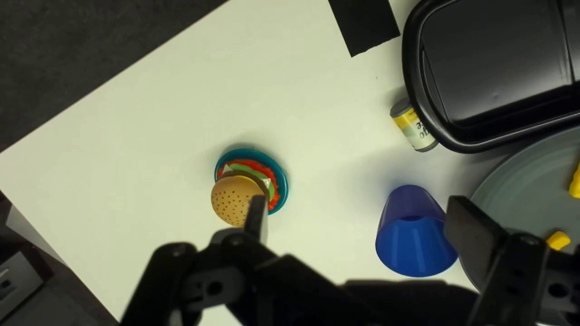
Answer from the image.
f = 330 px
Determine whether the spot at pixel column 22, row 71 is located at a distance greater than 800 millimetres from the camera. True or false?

true

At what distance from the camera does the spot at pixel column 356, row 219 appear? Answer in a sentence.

That's 421 millimetres.

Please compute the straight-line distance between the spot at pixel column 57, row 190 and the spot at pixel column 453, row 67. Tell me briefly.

Close to 589 millimetres.

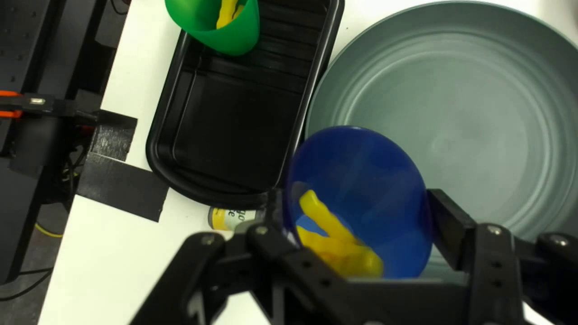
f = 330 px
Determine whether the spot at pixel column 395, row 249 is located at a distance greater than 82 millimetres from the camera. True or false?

true

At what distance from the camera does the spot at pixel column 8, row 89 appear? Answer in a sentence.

That's 368 millimetres.

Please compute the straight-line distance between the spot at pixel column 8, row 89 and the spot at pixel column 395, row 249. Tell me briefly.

Close to 436 millimetres.

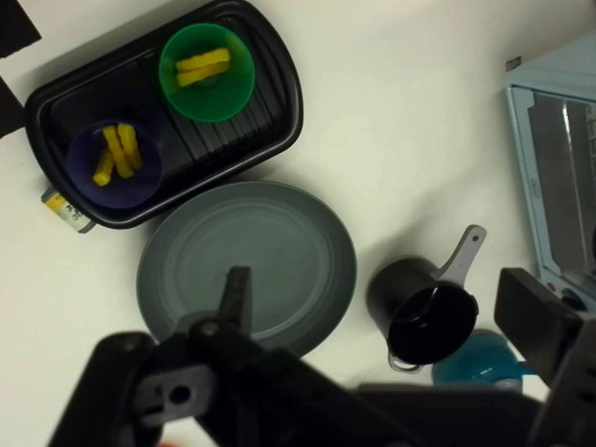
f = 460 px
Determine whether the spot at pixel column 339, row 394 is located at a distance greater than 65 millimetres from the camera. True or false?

true

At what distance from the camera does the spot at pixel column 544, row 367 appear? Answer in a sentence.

That's 133 millimetres.

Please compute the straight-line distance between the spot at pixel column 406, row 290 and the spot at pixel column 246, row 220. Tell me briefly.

Close to 200 millimetres.

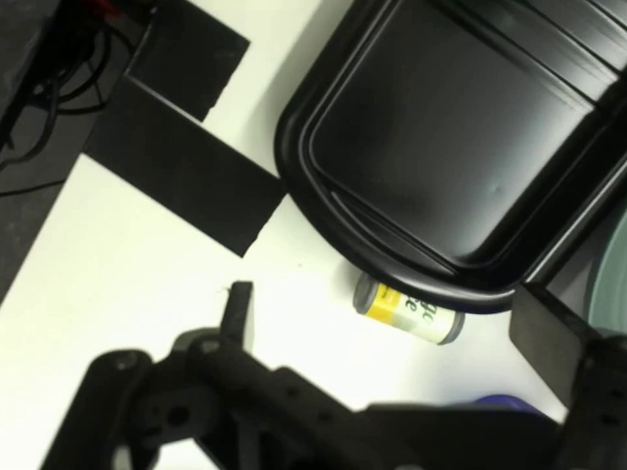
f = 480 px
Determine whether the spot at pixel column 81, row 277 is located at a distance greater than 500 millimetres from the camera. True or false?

false

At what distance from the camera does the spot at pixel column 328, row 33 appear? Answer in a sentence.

That's 243 millimetres.

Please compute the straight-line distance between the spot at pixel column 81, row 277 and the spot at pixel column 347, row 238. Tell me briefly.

Close to 160 millimetres.

